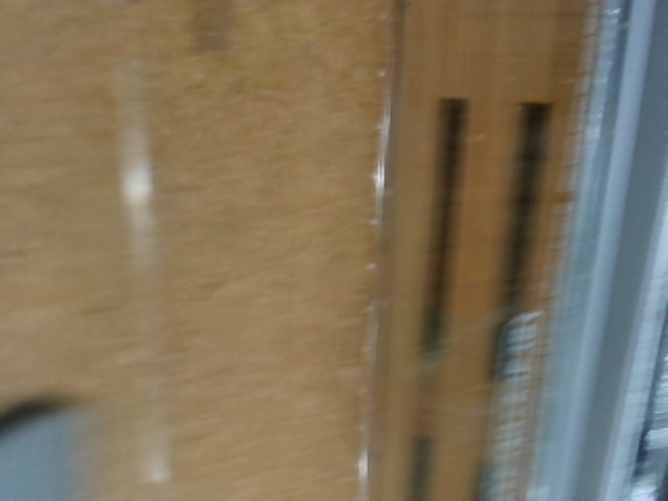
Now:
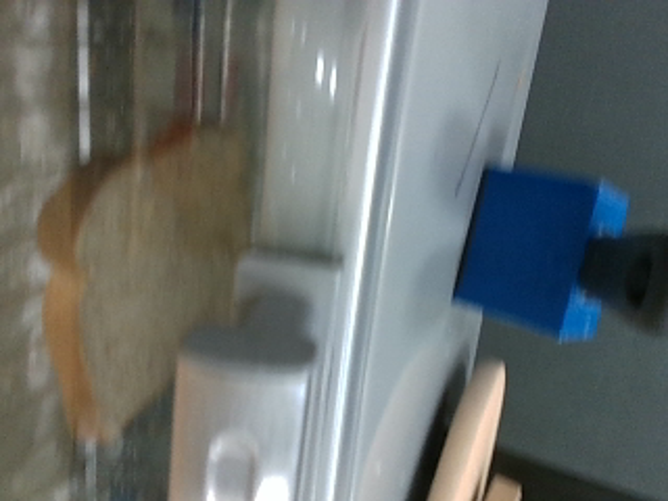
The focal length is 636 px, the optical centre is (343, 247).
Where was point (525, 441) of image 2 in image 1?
out of view
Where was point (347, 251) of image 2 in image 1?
out of view
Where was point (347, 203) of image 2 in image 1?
out of view
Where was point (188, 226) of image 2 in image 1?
out of view
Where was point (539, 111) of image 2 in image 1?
out of view
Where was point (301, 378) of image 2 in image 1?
moved
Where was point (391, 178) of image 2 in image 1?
out of view
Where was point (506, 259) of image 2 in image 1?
out of view
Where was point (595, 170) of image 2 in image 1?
out of view
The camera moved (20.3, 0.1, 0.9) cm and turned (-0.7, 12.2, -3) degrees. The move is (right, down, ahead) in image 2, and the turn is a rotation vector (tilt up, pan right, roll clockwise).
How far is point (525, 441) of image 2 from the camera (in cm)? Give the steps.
In image 1: out of view, so can't triangulate
Depth ~ 49.7 cm
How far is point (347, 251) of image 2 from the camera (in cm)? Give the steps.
In image 1: out of view, so can't triangulate
Depth ~ 13.9 cm
